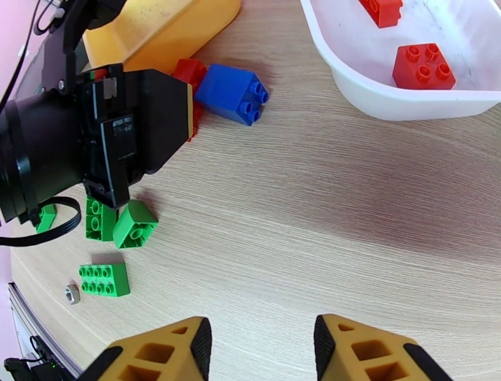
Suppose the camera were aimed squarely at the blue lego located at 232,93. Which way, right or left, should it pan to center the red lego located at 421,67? Right.
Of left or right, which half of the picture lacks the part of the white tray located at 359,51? Left.
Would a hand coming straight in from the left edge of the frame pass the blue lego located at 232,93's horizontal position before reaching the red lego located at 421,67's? Yes.
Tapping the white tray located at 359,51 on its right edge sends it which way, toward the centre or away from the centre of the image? Toward the centre.
